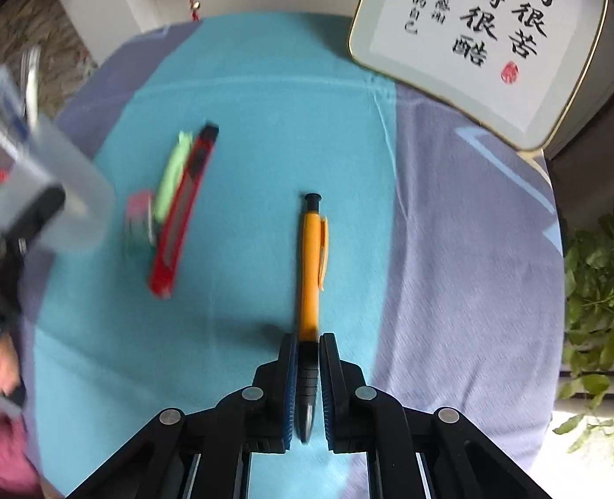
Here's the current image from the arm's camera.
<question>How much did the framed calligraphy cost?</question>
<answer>The photo does not show its price, so I cannot tell.</answer>
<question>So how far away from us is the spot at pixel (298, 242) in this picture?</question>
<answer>0.148 meters</answer>
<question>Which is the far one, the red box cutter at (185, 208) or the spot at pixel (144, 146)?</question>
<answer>The spot at pixel (144, 146)</answer>
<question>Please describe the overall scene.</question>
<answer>A table covered with a blue and purple cloth holds several stationery items, including an orange pen-like object and a red cutter. A translucent container of utensils stands to the left, and a framed panel of calligraphy is at the upper right. Black gripper jaws reach in from the bottom, and green leaves are visible at the right edge.</answer>
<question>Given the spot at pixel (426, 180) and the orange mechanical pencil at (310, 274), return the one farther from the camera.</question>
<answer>The spot at pixel (426, 180)</answer>
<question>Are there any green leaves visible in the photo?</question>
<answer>Yes, at the right edge.</answer>
